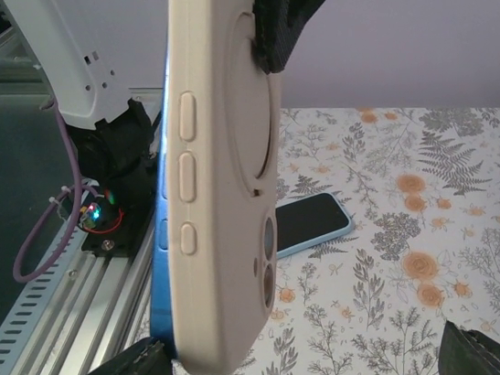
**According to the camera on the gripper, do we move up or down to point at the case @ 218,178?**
Up.

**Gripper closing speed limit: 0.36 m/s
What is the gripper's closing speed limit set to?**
The gripper's closing speed limit is 0.36 m/s.

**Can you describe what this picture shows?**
A phone in a cream case is held up close to the camera, with another phone lying on a floral-patterned surface behind it and metal rails and wiring to the left.

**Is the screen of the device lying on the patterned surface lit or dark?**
Dark

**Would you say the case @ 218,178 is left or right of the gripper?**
Left.

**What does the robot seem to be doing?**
Handling a phone in a case

